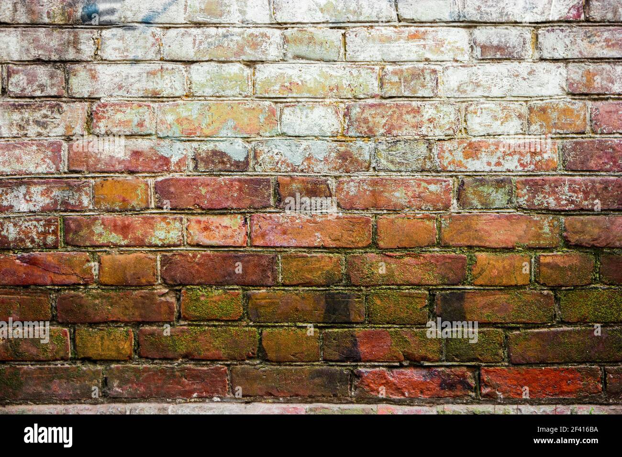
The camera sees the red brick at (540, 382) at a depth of 30.0 inches.
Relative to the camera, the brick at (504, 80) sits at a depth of 29.6 inches.
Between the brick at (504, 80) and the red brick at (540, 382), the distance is 21.6 inches.
